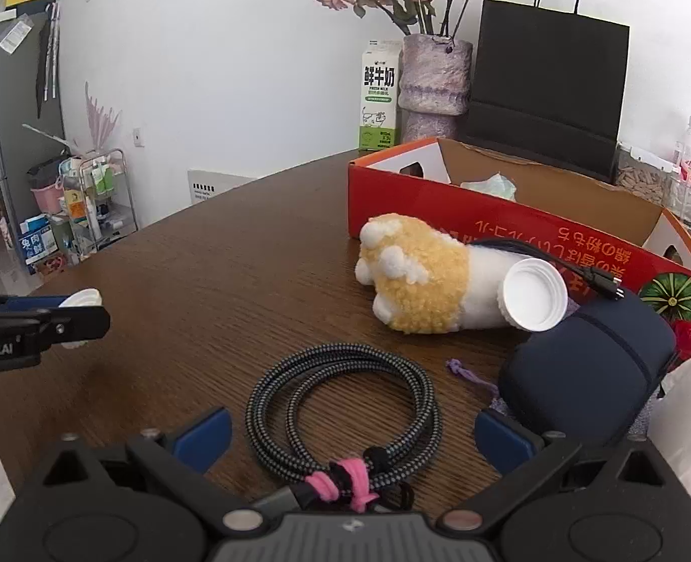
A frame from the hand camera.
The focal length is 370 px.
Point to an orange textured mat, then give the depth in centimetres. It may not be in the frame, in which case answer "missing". missing
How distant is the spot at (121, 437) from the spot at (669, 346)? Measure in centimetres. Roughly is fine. 32 cm
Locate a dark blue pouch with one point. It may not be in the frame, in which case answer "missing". (590, 366)
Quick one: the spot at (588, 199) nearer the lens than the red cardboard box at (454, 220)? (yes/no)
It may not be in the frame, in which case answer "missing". no
